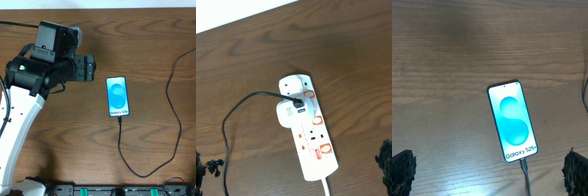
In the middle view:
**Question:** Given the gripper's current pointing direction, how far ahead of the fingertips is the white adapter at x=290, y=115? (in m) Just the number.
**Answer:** 0.207

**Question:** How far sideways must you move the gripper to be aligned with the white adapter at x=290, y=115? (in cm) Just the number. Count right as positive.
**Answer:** 1.2

